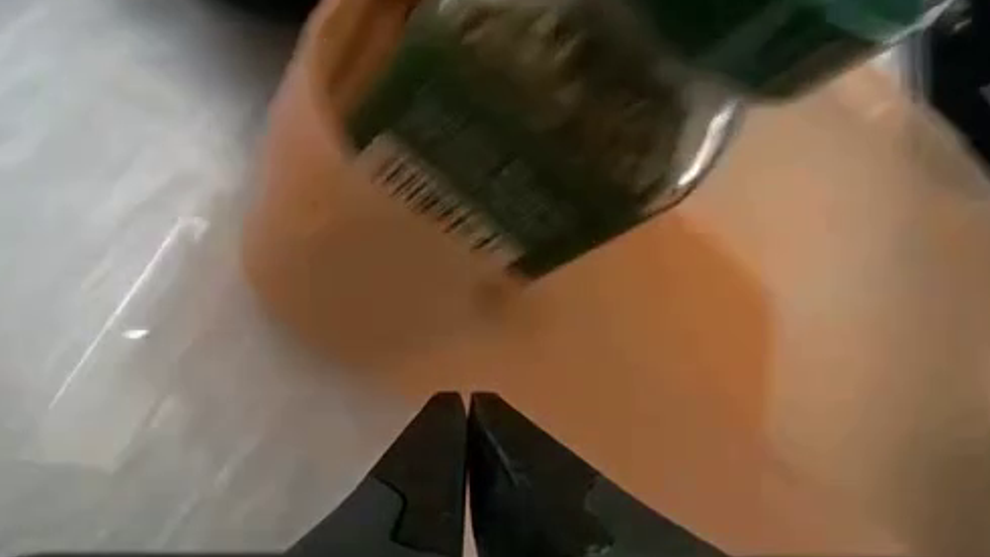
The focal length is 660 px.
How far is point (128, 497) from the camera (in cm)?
11.9
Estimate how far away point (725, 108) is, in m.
0.092
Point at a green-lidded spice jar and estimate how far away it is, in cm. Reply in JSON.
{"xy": [541, 120], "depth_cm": 9.4}
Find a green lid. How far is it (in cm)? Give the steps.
Position in the image: (772, 11)
Endpoints: (646, 19), (916, 19)
Apparent size = 916 − 646 = 270 px
Physical size ≈ 3.0 cm
Distance from the camera = focal length × physical size ÷ apparent size = 660 × 3.0 ÷ 270 = 7.3 cm
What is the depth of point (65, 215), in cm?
12.7
